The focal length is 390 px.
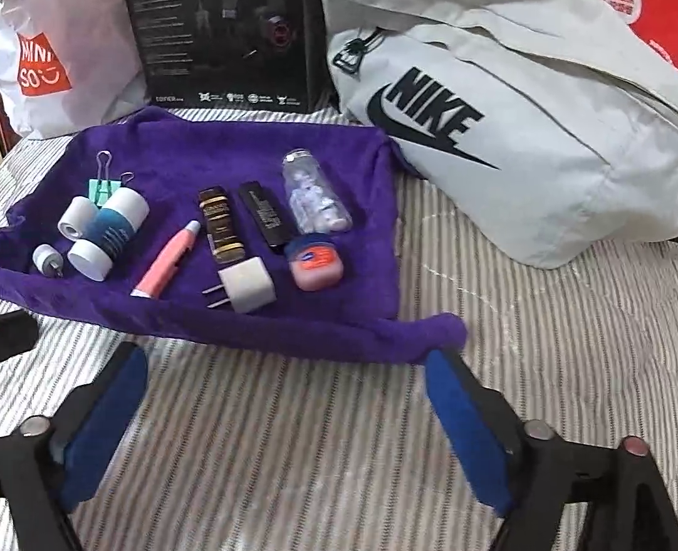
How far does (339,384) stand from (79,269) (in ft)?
0.711

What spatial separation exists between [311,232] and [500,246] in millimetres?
156

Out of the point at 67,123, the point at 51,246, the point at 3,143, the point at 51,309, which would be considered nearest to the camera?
the point at 51,309

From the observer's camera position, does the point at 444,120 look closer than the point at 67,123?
Yes

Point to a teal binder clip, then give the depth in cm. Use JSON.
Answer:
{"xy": [101, 187], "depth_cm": 30.6}

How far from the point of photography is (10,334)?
0.379ft

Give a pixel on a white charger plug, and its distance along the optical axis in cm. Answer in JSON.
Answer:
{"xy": [247, 284], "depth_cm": 24.1}

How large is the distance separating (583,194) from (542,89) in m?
0.075

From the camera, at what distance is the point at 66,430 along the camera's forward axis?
64mm

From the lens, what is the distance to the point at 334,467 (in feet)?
0.668

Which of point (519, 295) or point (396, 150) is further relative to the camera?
point (396, 150)

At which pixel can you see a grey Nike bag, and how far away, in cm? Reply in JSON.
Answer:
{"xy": [530, 118], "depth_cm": 22.3}

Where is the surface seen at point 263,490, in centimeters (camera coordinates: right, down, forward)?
(-3.9, 12.4, 19.3)

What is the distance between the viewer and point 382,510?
0.189 metres

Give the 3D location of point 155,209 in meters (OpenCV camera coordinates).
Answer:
(-0.162, -0.057, 0.311)

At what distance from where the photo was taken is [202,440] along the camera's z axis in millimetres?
207

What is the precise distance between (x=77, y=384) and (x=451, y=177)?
0.327 meters

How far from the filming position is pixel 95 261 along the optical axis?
0.798 ft

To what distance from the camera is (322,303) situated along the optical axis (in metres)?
0.264

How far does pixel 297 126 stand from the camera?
335mm

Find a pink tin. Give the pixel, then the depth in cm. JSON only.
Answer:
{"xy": [316, 262], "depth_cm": 26.1}

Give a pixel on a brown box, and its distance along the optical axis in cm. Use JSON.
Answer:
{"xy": [220, 225], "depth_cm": 29.0}

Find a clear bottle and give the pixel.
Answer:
(316,201)
